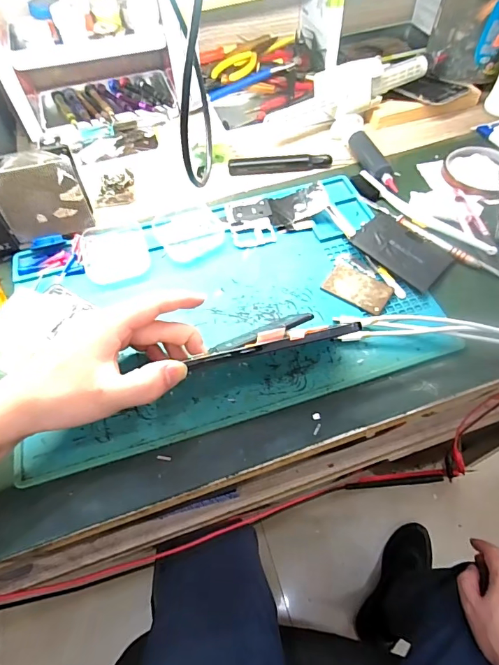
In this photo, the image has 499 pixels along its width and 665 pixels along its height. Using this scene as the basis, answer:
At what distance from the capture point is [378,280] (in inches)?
15.58

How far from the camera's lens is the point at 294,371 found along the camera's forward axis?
1.130 ft

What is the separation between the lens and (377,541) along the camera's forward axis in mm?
960

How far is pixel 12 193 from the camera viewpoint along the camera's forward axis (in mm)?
387

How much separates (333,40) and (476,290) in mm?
413

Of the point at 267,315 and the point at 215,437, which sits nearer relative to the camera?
the point at 215,437

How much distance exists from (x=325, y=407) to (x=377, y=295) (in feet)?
0.41

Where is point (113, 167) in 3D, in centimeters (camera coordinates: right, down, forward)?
(-16.4, -19.8, 49.0)

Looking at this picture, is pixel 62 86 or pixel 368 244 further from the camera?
pixel 62 86

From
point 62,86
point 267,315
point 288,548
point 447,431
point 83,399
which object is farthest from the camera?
point 288,548

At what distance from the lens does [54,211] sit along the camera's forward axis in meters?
0.42

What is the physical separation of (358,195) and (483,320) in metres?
0.19

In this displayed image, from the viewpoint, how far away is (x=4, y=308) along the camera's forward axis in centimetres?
38.1

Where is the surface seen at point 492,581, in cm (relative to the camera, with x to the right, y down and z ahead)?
(27.0, 27.7, 45.0)

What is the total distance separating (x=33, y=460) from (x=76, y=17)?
21.05 inches

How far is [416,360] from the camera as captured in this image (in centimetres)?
34.9

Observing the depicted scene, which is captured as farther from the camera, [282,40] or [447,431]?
[282,40]

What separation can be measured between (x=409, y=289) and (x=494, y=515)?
884mm

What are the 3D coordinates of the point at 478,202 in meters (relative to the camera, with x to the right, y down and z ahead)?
(0.251, -0.143, 0.449)

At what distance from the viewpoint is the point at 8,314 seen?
376 millimetres

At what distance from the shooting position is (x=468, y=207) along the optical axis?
17.53 inches

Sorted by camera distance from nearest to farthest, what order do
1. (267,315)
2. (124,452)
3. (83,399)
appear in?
(83,399) < (124,452) < (267,315)

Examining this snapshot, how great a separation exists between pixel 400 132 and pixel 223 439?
46.5cm
